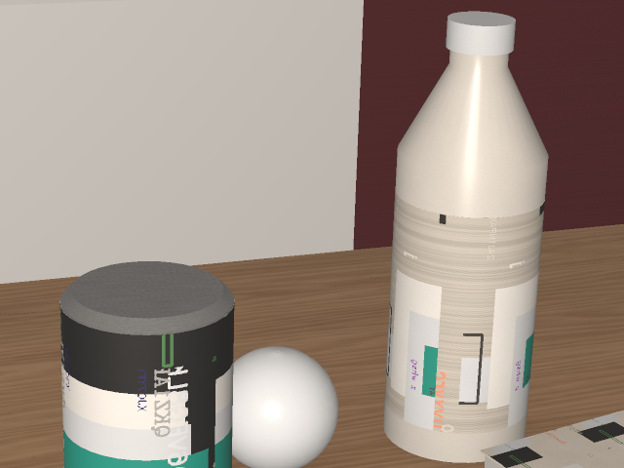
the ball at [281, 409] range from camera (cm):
71.4
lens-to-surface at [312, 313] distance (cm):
92.2
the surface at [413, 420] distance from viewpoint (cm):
76.1
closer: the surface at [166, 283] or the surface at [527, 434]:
surface at [166, 283]
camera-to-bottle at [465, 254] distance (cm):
72.5
